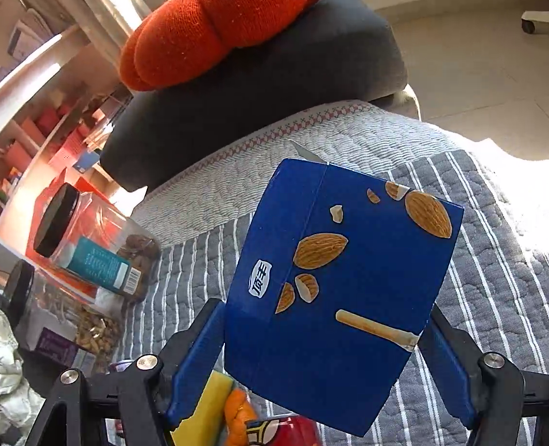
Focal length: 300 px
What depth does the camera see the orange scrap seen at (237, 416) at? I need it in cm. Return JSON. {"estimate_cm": 20.1}
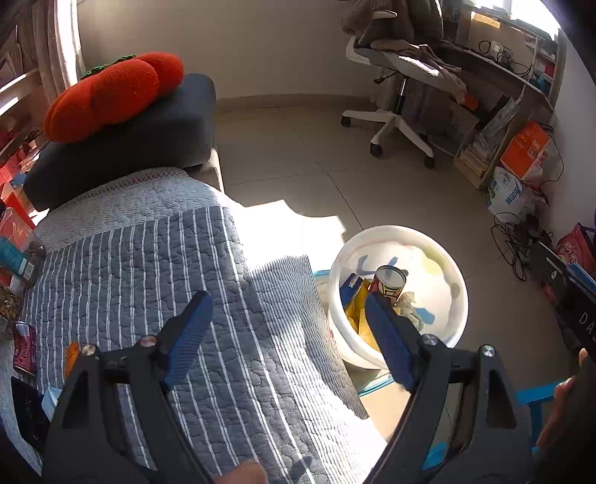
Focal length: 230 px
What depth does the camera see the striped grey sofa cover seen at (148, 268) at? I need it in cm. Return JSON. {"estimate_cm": 26.7}
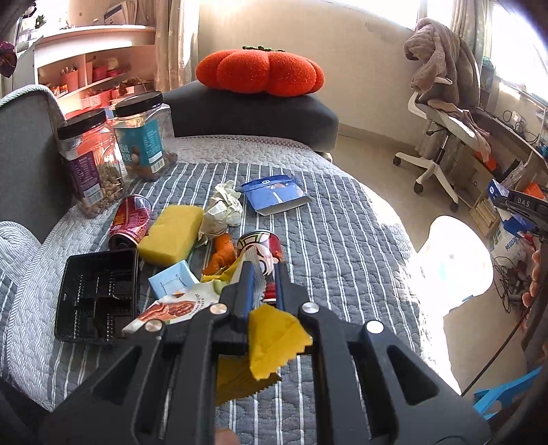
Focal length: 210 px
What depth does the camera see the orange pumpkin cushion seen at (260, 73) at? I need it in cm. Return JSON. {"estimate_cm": 38.8}
